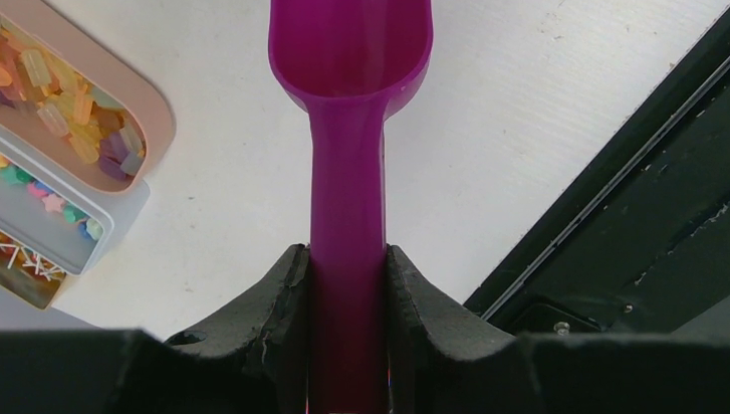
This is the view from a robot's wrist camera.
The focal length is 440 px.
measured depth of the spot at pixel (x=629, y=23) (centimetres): 25
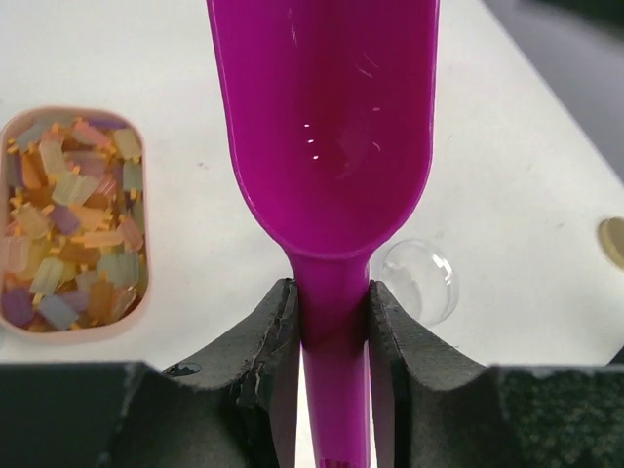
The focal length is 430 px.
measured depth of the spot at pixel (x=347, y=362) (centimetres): 13
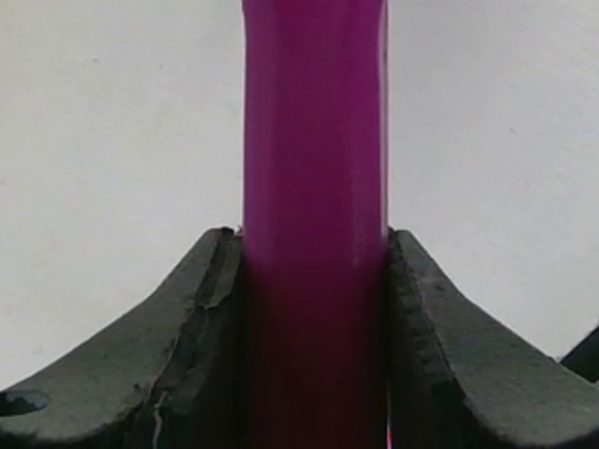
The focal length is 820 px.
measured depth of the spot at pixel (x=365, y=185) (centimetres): 12
